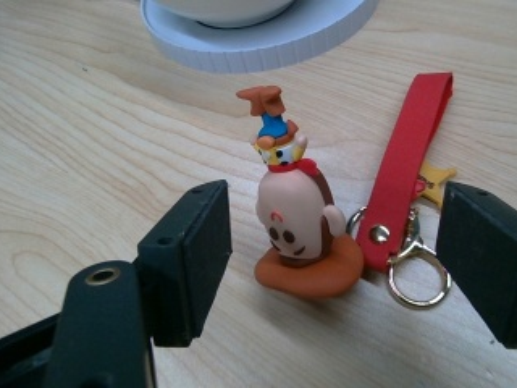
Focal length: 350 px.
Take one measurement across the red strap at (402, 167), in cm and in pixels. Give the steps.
True size ≈ 1.5 cm
Endpoints: (383, 161), (418, 173)
Size in the image = √((418 − 383)² + (173 − 161)²) = 37 px
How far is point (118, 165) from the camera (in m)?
0.184
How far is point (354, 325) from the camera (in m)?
0.128
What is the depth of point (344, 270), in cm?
12.1
